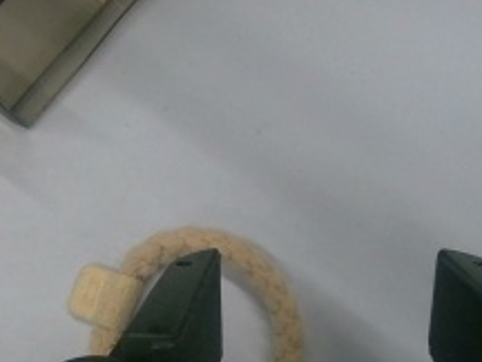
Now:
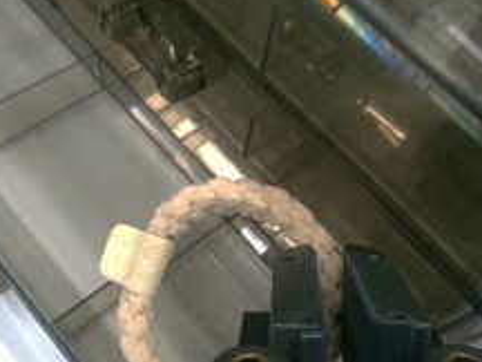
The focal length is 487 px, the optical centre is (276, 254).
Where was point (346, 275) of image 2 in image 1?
on the gripper
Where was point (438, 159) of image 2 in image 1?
moved
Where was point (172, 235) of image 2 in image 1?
moved
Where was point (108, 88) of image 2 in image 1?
out of view
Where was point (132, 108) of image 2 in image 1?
out of view
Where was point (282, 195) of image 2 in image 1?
moved
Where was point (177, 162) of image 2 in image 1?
out of view
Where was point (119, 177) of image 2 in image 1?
out of view
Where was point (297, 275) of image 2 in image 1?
on the gripper
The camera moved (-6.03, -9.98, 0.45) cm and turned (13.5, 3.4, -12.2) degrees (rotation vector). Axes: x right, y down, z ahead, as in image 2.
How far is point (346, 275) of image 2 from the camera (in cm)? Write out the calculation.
Same point in image 1: it moves with the camera, so can't triangulate
Depth ≈ 8.9 cm
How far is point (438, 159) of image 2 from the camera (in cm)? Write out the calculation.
Same point in image 1: it moved, so can't triangulate
Depth ≈ 8.9 cm
